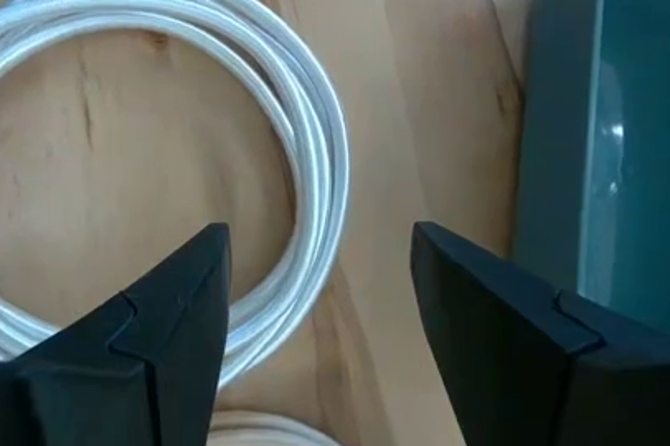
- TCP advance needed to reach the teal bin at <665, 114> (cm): 14.5
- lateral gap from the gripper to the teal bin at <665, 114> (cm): right by 16.7
